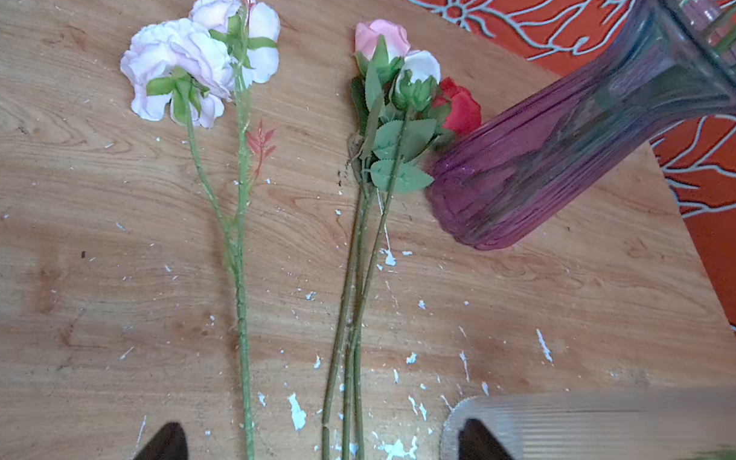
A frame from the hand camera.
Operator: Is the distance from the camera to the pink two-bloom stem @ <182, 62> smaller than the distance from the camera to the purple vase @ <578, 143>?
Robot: yep
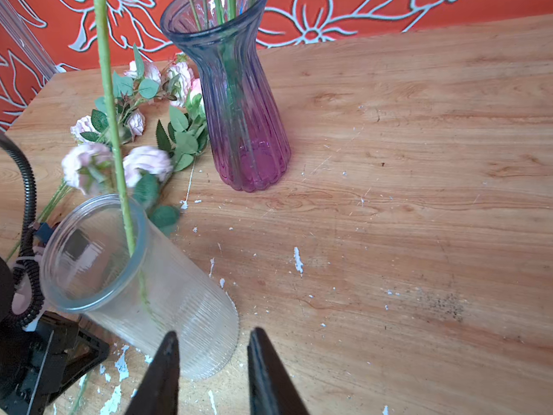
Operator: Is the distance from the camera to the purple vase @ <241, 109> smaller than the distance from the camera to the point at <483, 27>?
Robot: yep
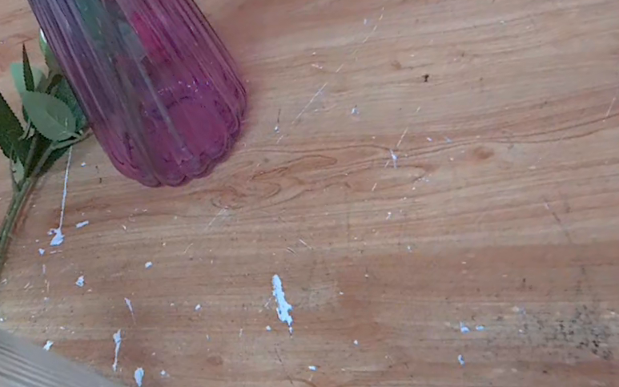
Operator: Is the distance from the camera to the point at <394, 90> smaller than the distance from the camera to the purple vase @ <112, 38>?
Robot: nope
